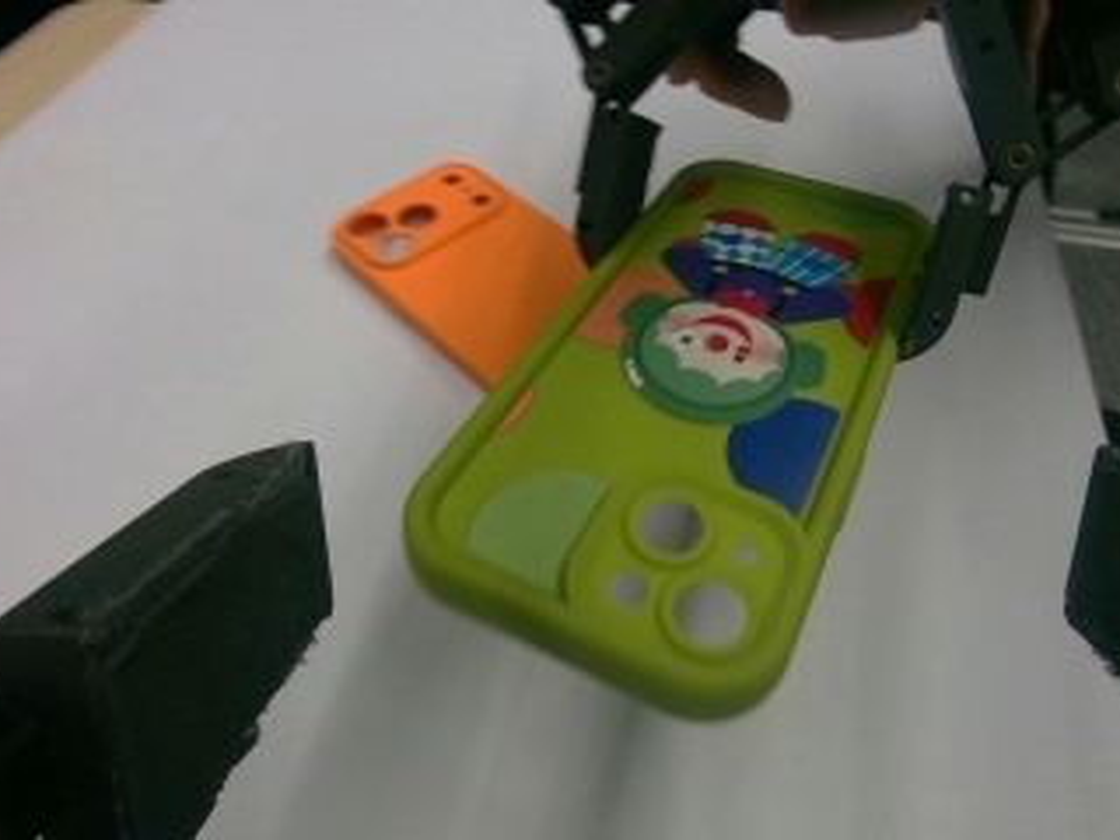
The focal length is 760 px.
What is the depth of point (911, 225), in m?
0.199
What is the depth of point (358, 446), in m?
0.264
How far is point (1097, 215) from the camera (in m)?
1.453
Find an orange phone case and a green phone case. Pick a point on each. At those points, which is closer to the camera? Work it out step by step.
Orange phone case: pixel (460, 264), depth ≈ 30.3 cm
Green phone case: pixel (684, 428), depth ≈ 15.7 cm
Comparison: 15.7 < 30.3
Answer: green phone case
